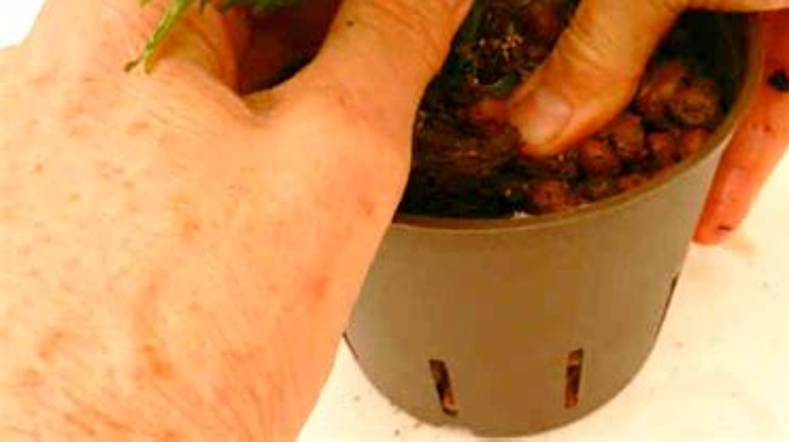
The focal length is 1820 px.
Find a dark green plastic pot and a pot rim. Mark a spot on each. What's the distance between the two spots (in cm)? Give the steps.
Dark green plastic pot: pixel (539, 292), depth: about 49.9 cm
Pot rim: pixel (626, 196), depth: about 46.6 cm
Gap in the image plane: about 3.6 cm
Depth gap = 49.9 - 46.6 = 3.3 cm
Straight-line distance = sqrt(gap in the image plane^2 + depth gap^2) = sqrt(3.6^2 + 3.3^2) = 4.9 cm
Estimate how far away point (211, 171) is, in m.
0.413
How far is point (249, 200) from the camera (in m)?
0.412
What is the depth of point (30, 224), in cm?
40.6
